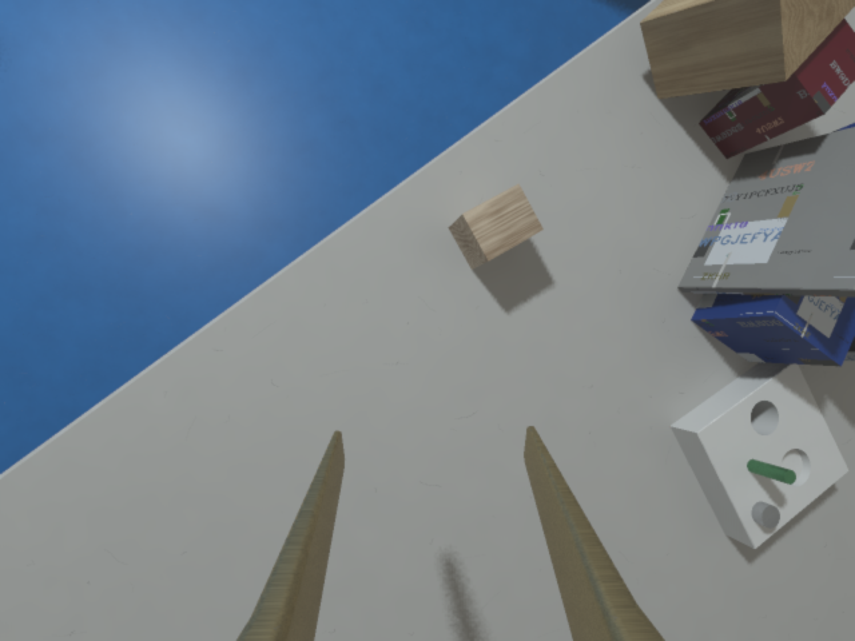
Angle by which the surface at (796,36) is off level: 27°
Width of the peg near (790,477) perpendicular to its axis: 0.8 centimeters
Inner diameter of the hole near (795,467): 2.3 centimeters
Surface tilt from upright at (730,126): 0°
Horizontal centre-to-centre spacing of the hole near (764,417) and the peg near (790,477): 3.0 centimeters
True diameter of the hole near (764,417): 2.1 centimeters
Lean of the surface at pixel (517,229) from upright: 90°
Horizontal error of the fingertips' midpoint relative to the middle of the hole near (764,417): 22.3 centimeters
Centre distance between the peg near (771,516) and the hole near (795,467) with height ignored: 3.8 centimeters
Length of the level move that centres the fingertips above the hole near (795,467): 24.9 centimeters
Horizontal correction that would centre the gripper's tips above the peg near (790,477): 21.6 centimeters
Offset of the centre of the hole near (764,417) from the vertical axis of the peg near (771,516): 5.7 centimeters
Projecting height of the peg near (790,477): 2.2 centimeters
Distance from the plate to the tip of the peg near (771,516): 0.7 centimeters
